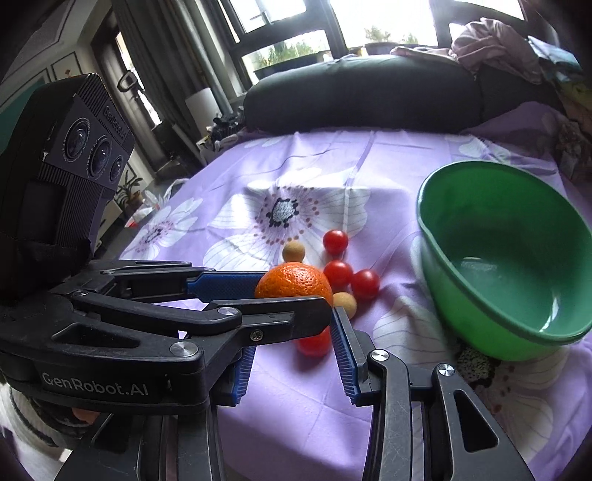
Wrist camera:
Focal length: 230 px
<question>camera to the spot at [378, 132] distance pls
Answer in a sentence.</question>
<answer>The camera is separated from the spot at [378, 132] by 18.0 in.</answer>
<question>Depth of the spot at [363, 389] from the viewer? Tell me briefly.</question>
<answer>The spot at [363, 389] sits 2.5 in from the camera.</answer>
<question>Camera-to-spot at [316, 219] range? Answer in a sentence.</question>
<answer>The z-distance from the camera to the spot at [316, 219] is 11.4 in.</answer>
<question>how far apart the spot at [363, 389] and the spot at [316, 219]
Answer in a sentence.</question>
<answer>The vector from the spot at [363, 389] to the spot at [316, 219] has a length of 9.6 in.</answer>
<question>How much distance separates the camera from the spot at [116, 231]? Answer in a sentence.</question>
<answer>The photo places the spot at [116, 231] at a depth of 66.2 in.</answer>
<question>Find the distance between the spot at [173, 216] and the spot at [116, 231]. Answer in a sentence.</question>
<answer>In the real scene, the spot at [173, 216] and the spot at [116, 231] are separated by 73.7 in, point to point.</answer>
